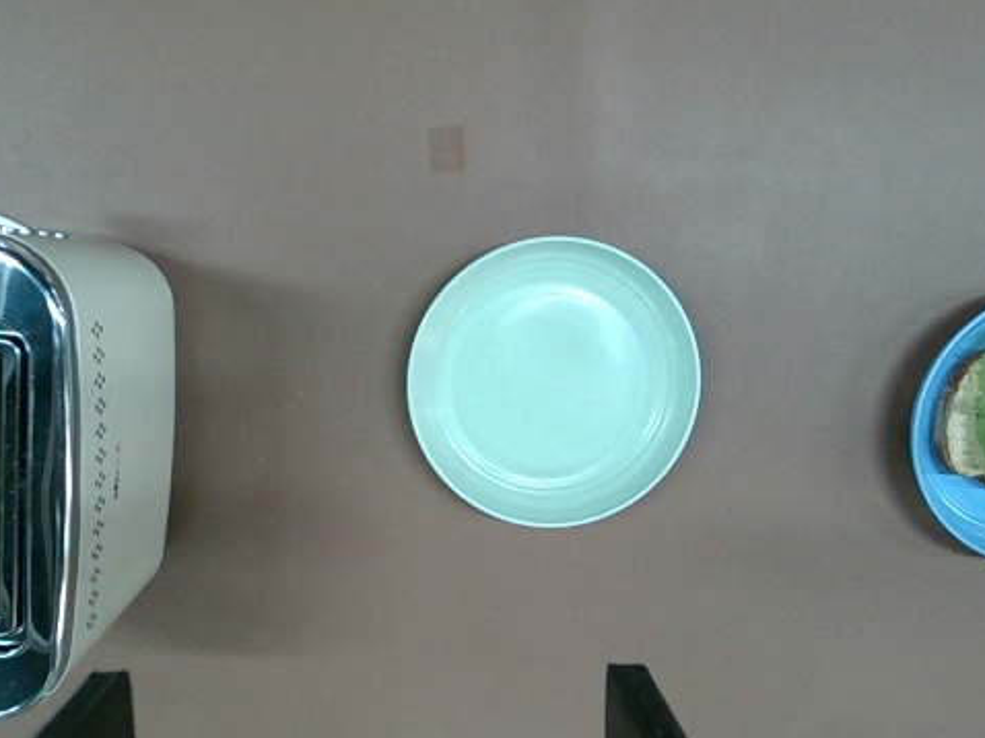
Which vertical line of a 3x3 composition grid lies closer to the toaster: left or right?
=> Left.
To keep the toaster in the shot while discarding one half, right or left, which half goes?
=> Right.
